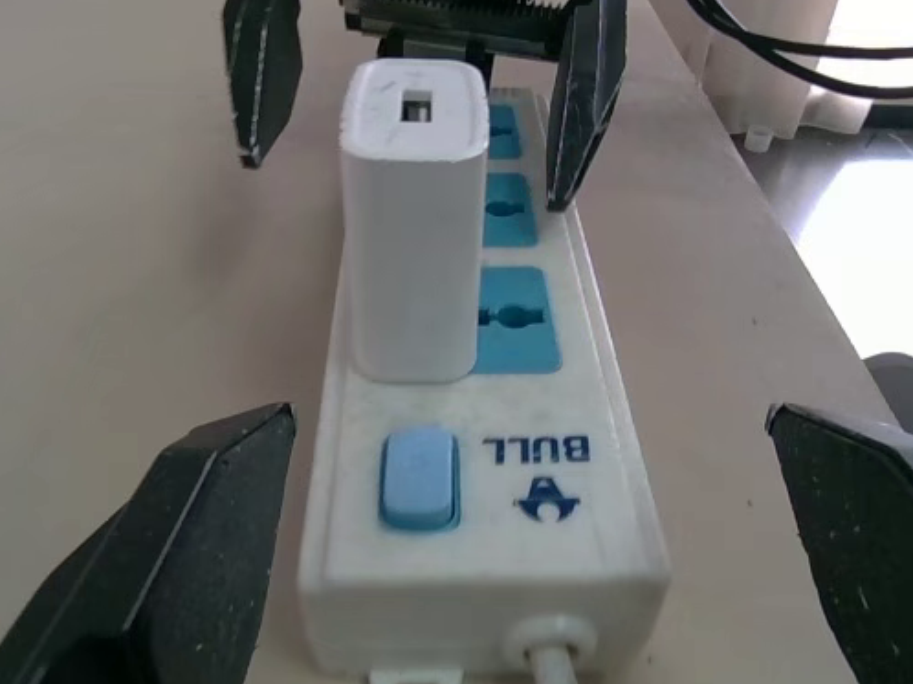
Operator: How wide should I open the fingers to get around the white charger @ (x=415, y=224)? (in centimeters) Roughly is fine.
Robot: About 2 cm, judging by the image.
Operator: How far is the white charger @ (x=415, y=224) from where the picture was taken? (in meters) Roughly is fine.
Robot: 0.11 m from the camera.
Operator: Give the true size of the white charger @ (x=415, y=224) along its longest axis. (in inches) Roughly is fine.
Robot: Around 2 in long.
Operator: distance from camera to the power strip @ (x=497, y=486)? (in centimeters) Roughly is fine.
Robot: I'd estimate 12 cm.
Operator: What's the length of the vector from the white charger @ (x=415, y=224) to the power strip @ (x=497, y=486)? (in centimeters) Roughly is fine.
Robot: Close to 4 cm.
